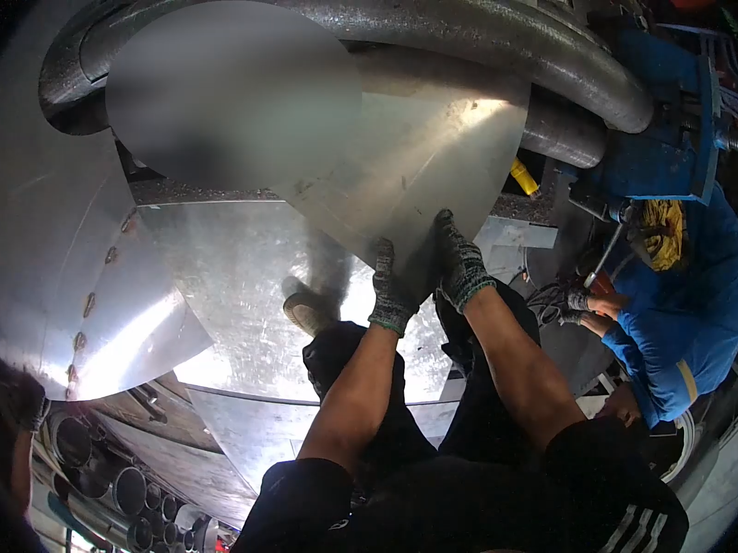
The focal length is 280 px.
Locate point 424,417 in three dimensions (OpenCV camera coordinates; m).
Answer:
(0.271, 0.705, 1.271)

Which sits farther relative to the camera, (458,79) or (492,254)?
(492,254)

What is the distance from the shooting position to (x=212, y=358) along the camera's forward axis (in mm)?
987

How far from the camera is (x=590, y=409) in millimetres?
1091

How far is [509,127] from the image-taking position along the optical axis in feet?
1.322

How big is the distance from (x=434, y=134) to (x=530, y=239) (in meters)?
0.679

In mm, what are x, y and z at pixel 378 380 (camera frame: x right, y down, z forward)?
(15, 161, 417)

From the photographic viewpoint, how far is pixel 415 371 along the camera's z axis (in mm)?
1093

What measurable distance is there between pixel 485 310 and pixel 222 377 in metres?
1.101

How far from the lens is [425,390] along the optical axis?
3.717 ft

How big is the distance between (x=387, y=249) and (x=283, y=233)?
0.427 metres

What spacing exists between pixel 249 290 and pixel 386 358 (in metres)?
0.587

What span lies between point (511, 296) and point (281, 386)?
0.972m

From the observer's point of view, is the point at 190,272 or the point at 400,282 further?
the point at 190,272

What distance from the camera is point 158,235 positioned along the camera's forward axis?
2.258 feet

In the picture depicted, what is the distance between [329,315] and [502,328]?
0.638 metres

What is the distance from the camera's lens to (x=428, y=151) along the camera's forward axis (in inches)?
16.40

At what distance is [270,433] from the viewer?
1.299 metres

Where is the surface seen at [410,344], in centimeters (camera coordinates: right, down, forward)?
(15.3, 25.5, 103.4)

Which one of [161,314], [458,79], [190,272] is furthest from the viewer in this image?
[190,272]

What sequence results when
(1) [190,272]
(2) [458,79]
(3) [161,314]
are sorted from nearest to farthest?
(2) [458,79]
(3) [161,314]
(1) [190,272]

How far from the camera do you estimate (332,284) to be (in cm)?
86.8
